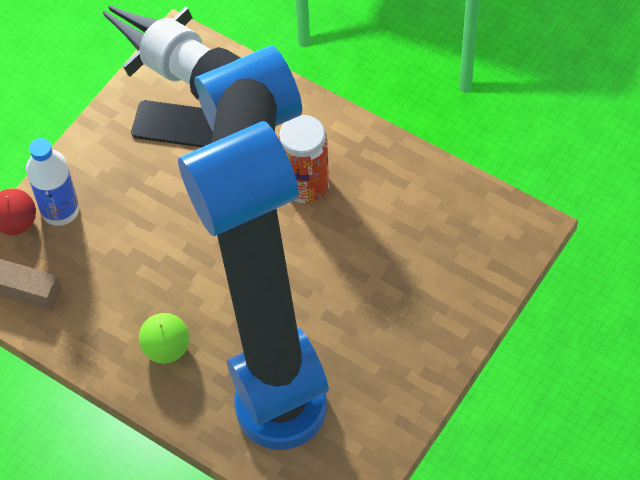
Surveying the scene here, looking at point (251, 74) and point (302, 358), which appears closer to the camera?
point (251, 74)

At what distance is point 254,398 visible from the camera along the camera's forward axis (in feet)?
6.873

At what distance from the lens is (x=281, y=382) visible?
2097 mm

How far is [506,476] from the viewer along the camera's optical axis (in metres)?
3.119

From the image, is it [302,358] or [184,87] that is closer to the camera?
[302,358]

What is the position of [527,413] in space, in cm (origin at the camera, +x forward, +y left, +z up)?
(318.4, -40.7, -34.0)

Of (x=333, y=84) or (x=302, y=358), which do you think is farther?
(x=333, y=84)

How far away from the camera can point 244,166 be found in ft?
5.797

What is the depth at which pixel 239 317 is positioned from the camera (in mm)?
1995

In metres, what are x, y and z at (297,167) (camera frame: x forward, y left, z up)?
(2.317, 0.032, 0.104)

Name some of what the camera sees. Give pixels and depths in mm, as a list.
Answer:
- jar (307, 156): 2297 mm
- bottle (51, 184): 2303 mm

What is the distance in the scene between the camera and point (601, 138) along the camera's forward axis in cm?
350.2

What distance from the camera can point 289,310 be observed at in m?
2.000

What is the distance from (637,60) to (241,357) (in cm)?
177.4

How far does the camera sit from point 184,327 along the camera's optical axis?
225.3 cm

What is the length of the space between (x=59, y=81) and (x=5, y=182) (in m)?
0.281

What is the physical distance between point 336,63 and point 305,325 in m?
1.417

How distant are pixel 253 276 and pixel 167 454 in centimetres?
133.3
